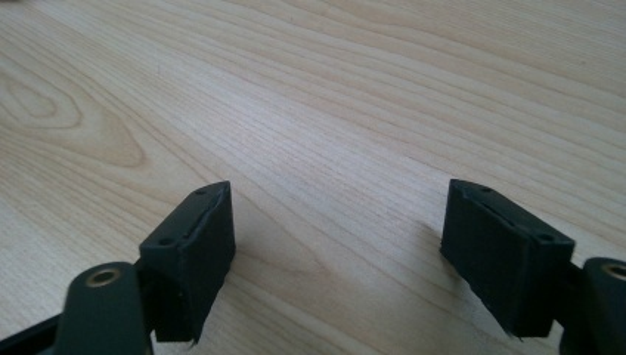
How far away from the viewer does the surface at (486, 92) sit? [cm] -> 14.4 centimeters
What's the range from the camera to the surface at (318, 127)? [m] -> 0.133 meters
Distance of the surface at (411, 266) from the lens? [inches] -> 4.2 inches
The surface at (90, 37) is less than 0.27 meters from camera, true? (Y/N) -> Y
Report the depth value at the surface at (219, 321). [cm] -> 9.7 centimeters
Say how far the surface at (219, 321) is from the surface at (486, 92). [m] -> 0.142 meters
